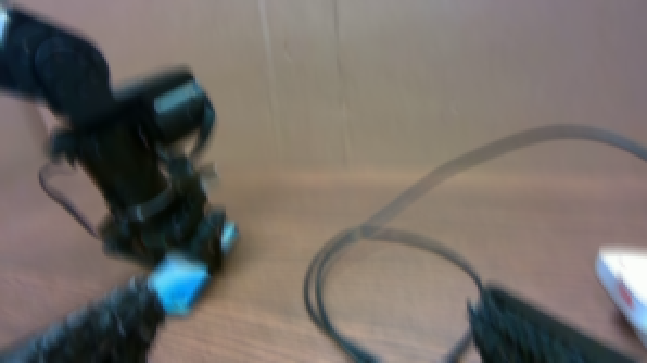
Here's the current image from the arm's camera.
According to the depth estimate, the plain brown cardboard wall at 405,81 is 562 mm from the camera.
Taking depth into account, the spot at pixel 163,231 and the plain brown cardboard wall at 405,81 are 442 mm apart.
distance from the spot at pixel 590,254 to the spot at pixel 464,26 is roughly 360 mm
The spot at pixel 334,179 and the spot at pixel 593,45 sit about 438 mm from each other.
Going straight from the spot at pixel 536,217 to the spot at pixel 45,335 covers 500 mm.
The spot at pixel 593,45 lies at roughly 466 mm from the camera.
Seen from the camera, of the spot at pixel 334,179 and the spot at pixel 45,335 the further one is the spot at pixel 334,179.
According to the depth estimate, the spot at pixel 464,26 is 504 mm from the camera.
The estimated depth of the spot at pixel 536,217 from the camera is 431 mm.
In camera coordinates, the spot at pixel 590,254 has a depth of 358 mm.
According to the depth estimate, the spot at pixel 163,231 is 328 mm from the camera.
